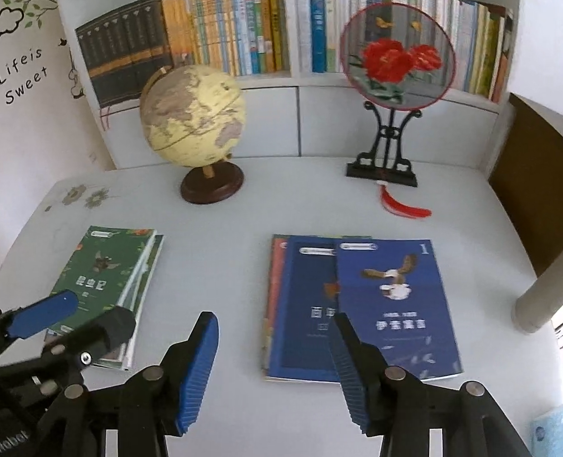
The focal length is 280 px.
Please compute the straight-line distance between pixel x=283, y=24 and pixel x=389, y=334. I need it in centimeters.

58.1 centimeters

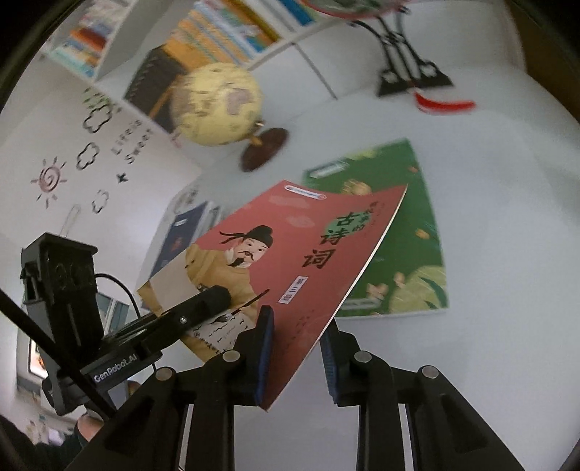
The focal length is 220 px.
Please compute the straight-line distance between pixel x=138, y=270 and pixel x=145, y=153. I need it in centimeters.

98.8 centimeters

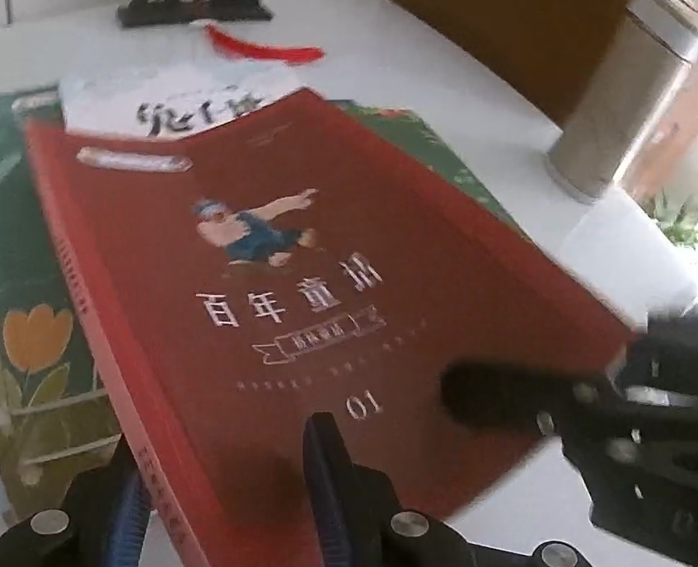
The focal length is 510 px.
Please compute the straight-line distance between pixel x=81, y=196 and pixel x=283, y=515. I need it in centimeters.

15.1 centimeters

